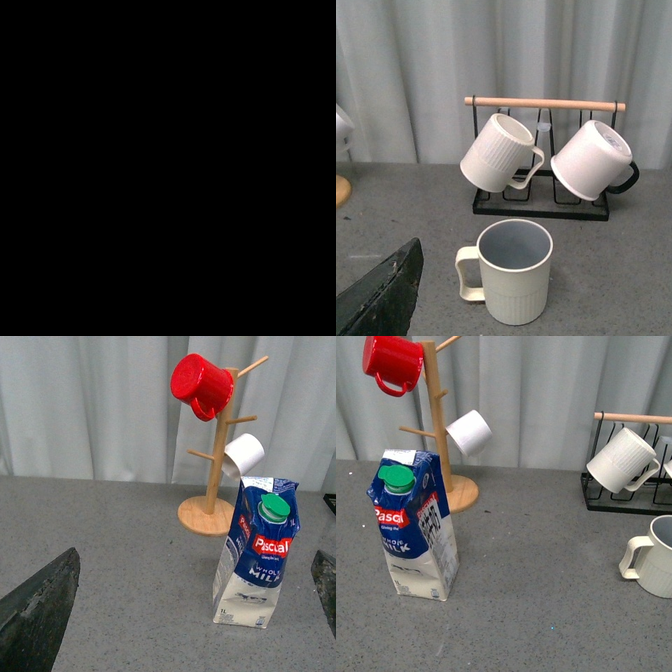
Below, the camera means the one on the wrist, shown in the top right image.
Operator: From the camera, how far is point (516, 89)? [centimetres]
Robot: ~64.9 centimetres.
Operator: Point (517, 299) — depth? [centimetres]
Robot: ~36.1 centimetres.
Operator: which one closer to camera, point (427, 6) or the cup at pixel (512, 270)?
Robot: The cup at pixel (512, 270).
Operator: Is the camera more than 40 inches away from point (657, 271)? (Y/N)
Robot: N.
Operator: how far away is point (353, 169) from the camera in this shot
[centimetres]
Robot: ~71.1 centimetres.
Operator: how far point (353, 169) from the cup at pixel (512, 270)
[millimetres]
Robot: ~497 millimetres.
